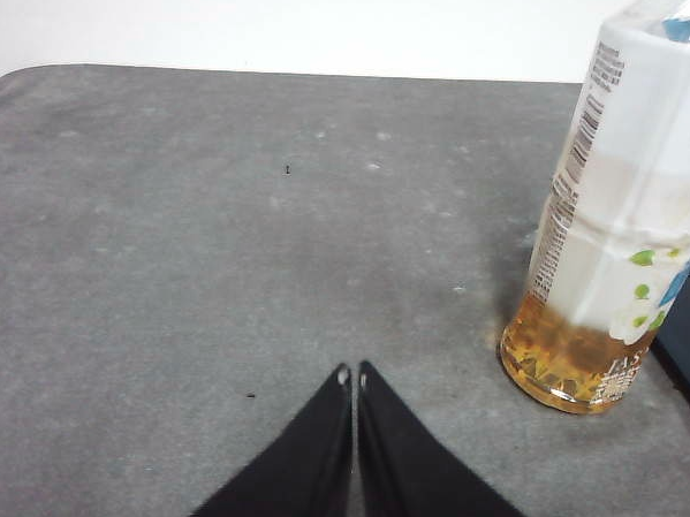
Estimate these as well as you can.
**Question:** Along the optical axis, what's the offset from the jasmine bottle at 618,206 to the surface at 371,118?
1: 377 mm 2: 129 mm 3: 221 mm 4: 644 mm
**Answer:** 1

**Question:** Which is nearer in depth, the surface at 287,430 or the surface at 294,152?
1: the surface at 294,152 2: the surface at 287,430
**Answer:** 2

**Question:** How far back from the surface at 107,294 is the surface at 388,4 along the optical axis?
1: 613 mm 2: 1110 mm 3: 338 mm
**Answer:** 3

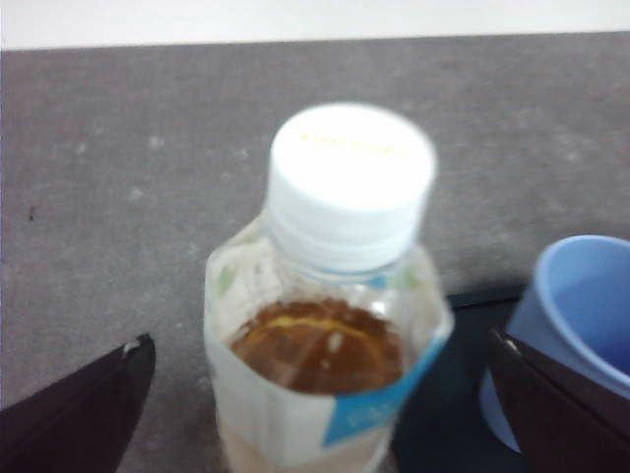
**Question:** Along the optical axis, what's the offset from the surface at 515,345 to the surface at 455,279?
1: 51 mm 2: 143 mm 3: 86 mm 4: 238 mm
**Answer:** 4

**Question:** Which is nearer in depth, the surface at 545,339 or the bottle at 325,326?
1: the surface at 545,339 2: the bottle at 325,326
**Answer:** 2

**Question:** How far back from the surface at 374,197 is the surface at 391,59 along the optical axis?
1: 682 mm 2: 326 mm 3: 225 mm 4: 472 mm
**Answer:** 4

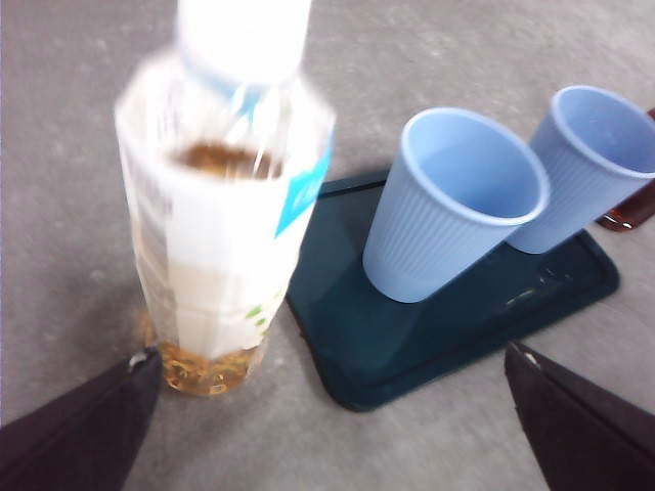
**Question:** Which is nearer in depth, the surface at 586,189 or the surface at 242,75?
1: the surface at 586,189 2: the surface at 242,75
**Answer:** 2

**Question:** How far back from the surface at 624,446 is the surface at 549,306 along the optical axis?
1: 271 mm 2: 561 mm
**Answer:** 1

